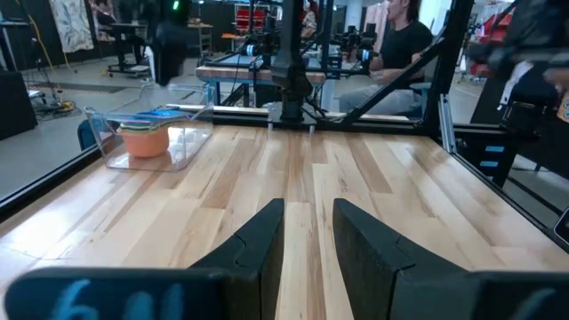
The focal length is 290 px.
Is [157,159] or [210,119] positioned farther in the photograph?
[210,119]

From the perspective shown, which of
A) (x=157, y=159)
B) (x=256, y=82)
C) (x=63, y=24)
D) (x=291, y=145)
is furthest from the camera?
(x=63, y=24)

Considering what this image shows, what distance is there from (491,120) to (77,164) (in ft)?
12.189

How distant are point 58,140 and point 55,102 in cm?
111.1

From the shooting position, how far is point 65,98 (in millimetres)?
3634

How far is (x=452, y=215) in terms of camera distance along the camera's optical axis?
427mm

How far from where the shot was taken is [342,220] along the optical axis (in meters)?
0.092

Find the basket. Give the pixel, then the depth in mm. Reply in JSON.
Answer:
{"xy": [192, 141], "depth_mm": 573}

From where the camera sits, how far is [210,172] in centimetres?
51.6

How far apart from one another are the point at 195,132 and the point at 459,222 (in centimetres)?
48.8

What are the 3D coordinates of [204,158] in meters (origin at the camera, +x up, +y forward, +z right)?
(0.007, 0.569, -0.161)

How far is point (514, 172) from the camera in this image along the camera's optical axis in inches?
100.11

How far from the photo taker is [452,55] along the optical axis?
66.0cm

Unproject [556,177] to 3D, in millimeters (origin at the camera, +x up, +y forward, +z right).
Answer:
(-133, 2484, 2352)

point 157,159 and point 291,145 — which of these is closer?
point 157,159

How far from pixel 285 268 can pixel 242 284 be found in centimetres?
29.4

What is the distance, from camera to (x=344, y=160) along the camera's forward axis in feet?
1.943

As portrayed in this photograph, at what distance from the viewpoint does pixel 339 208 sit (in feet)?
0.321
